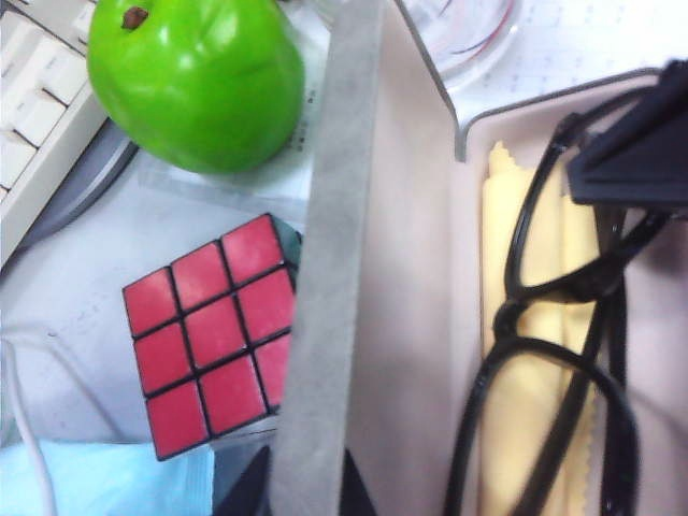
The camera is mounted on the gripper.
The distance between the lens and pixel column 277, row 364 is 13.3 cm.
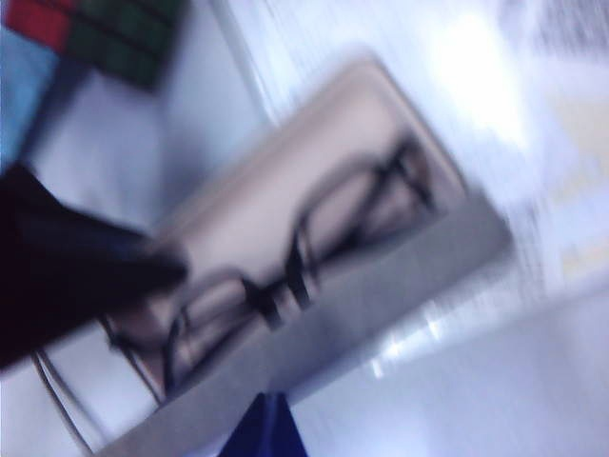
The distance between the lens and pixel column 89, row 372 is 27.2 cm.
